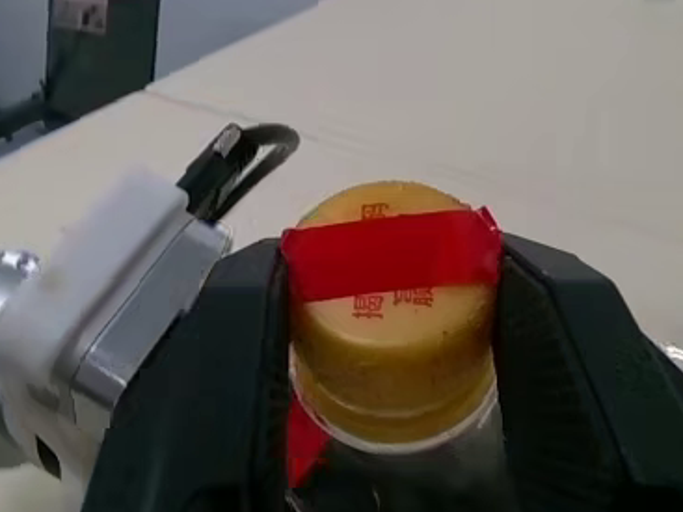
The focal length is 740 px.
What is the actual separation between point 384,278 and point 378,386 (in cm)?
1.5

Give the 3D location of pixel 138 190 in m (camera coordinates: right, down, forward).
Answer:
(-0.042, -0.013, 0.149)

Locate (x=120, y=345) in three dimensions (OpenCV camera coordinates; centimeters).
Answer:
(-4.1, 1.6, 13.6)

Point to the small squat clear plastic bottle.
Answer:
(389, 488)

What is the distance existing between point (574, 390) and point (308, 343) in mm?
36

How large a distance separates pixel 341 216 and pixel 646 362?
1.58 inches

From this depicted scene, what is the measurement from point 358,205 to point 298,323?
1.7cm

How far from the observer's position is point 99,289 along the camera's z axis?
13.7 centimetres

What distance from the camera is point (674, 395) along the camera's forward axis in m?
0.066

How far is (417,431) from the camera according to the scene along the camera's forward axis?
10.2 cm

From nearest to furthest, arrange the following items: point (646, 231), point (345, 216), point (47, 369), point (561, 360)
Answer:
point (561, 360) → point (345, 216) → point (47, 369) → point (646, 231)

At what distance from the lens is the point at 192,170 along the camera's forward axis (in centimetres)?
16.8

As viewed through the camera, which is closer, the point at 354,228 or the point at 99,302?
the point at 354,228

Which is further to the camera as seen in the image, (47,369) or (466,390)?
(47,369)

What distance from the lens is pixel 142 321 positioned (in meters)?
0.139

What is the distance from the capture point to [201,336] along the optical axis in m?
0.072

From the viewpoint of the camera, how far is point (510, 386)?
87 millimetres

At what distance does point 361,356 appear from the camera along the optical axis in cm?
9.2
